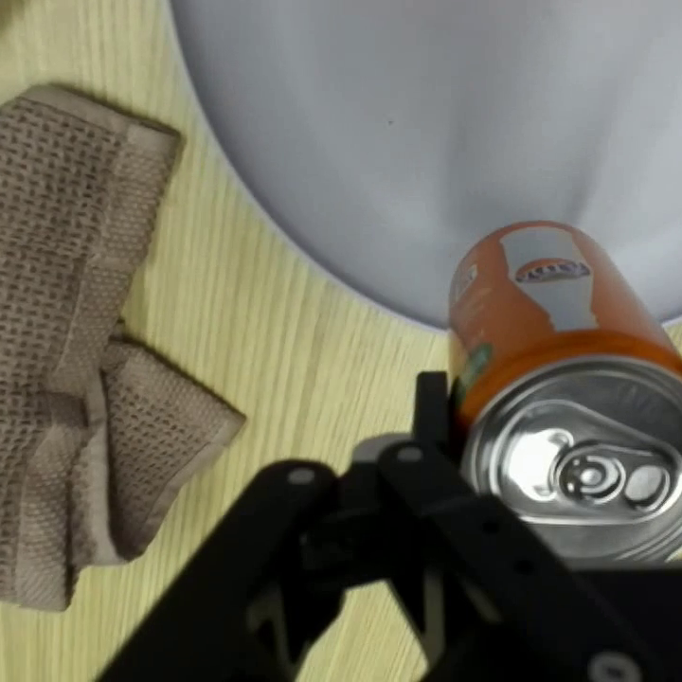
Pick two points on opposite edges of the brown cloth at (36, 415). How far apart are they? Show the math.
Actual span ≈ 20.5 cm
Opposite edges: (36, 86), (36, 608)
Span in pixels = 608 - 86 = 522 px
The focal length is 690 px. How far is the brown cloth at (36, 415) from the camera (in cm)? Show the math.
Depth = focal length * actual span / span in pixels = 690 * 20.5 / 522 = 27.1 cm
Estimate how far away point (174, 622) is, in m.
0.083
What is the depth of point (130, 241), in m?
0.273
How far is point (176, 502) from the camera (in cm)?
33.7
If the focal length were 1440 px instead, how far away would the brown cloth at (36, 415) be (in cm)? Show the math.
Depth = focal length * actual span / span in pixels = 1440 * 20.5 / 522 = 56.6 cm
